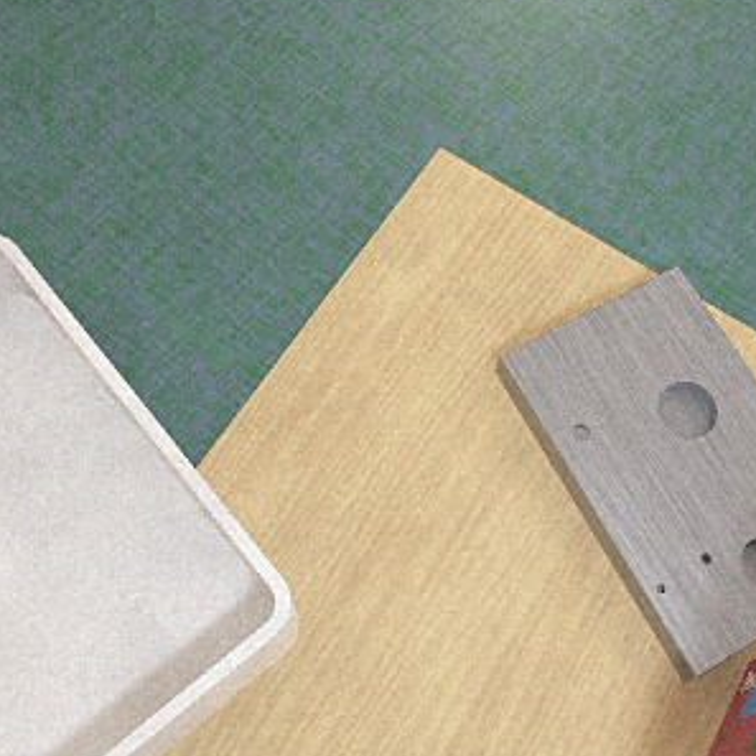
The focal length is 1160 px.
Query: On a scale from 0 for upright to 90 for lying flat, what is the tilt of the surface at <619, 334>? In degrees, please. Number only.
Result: 90
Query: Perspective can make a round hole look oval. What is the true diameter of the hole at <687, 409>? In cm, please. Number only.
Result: 2.9
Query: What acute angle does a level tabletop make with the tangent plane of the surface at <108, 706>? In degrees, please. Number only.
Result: 0
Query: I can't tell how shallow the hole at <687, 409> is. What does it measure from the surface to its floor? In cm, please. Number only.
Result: 1.2
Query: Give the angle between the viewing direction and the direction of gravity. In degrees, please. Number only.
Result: 21
